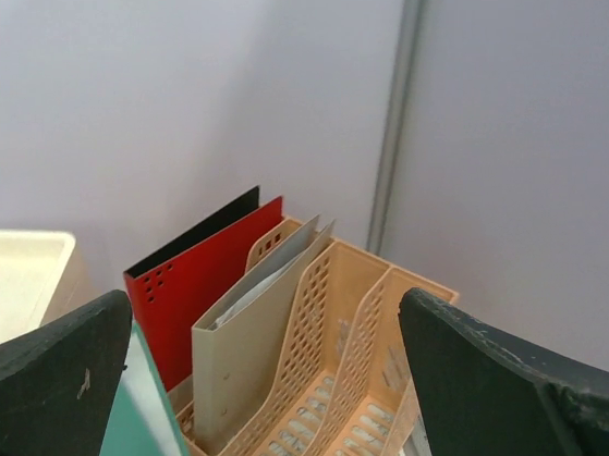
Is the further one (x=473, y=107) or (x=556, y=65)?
(x=473, y=107)

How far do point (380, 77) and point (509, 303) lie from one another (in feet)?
1.237

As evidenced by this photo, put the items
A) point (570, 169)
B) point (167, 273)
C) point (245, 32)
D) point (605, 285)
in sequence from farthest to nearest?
1. point (245, 32)
2. point (167, 273)
3. point (570, 169)
4. point (605, 285)

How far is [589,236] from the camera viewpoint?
427 millimetres

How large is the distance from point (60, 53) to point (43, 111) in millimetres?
89

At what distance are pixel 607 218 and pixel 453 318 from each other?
36.4 centimetres

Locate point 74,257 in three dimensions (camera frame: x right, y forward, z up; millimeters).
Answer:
(-296, 582, -38)

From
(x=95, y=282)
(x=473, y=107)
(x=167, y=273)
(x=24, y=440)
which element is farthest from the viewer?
(x=95, y=282)

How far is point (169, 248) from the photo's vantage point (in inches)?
20.98

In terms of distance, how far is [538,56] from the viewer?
469 mm

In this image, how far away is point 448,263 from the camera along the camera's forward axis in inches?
26.09

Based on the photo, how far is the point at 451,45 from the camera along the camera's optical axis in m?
0.610

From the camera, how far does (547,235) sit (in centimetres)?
47.7

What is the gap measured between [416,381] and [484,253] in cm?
48.0

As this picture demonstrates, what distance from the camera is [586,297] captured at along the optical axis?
0.435 meters

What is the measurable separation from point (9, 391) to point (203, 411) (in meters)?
0.506

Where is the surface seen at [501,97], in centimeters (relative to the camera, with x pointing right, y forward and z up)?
(21.0, 52.6, 14.0)

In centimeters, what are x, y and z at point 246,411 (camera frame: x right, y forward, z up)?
(-7.8, 62.2, -24.8)

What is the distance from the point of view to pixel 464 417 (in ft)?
0.337

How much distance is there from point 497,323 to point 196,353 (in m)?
0.347

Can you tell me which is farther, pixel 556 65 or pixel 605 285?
pixel 556 65

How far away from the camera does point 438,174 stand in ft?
2.184

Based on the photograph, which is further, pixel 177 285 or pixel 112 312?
pixel 177 285
